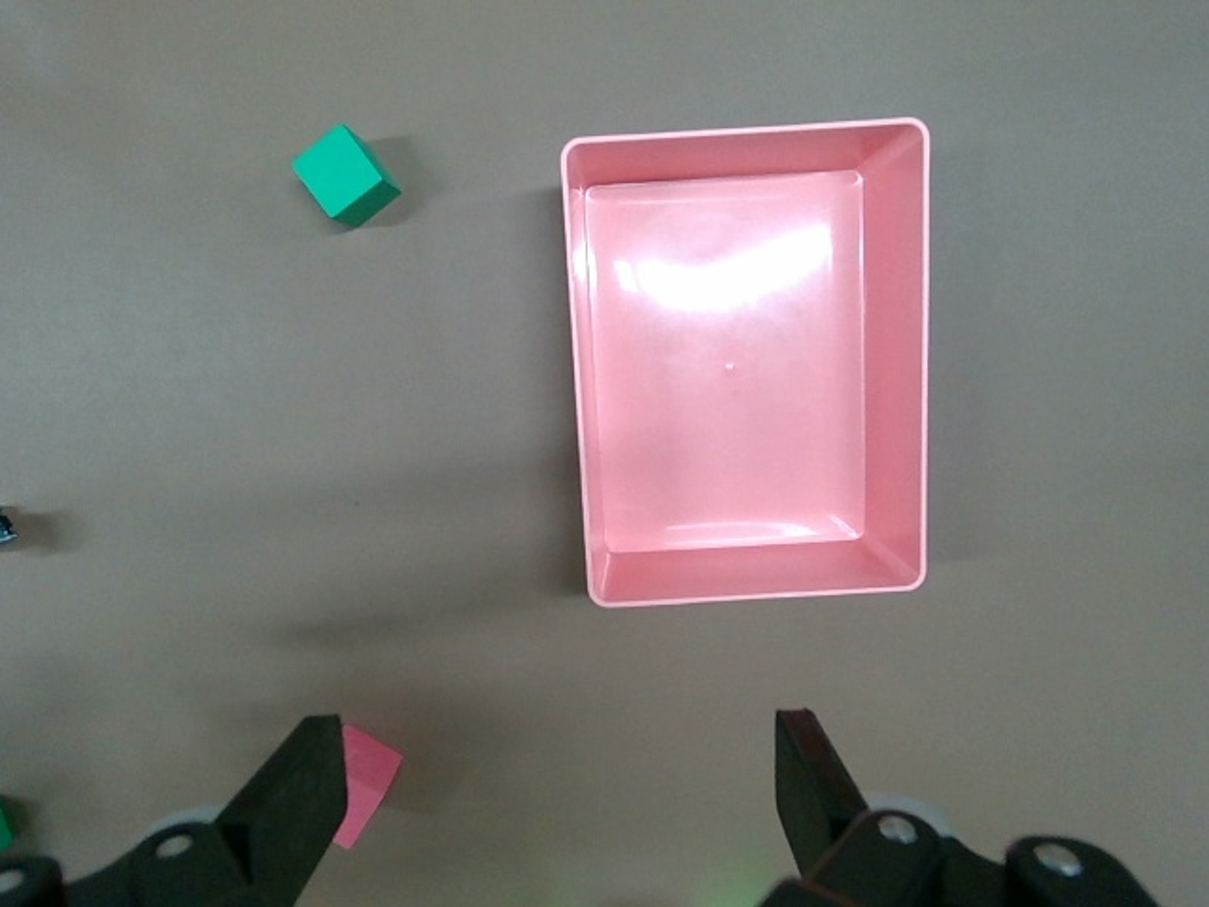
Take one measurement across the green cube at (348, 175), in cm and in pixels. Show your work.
Physical span ≈ 5.3 cm
Edges: (316, 200), (373, 157)
Apparent span = √((373 − 316)² + (200 − 157)²) = 71 px
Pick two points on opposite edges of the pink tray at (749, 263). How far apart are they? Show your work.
Physical span ≈ 32.3 cm
Edges: (744, 132), (770, 596)
Apparent span = √((770 − 744)² + (596 − 132)²) = 465 px
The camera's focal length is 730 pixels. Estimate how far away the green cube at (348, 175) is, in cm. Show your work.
Distance = focal length × physical span / apparent span = 730 × 5.3 / 71 = 54.5 cm
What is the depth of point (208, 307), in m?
0.590
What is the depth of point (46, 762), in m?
0.665
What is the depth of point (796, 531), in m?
0.617
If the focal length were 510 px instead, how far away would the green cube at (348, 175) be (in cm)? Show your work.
Distance = focal length × physical span / apparent span = 510 × 5.3 / 71 = 38.1 cm
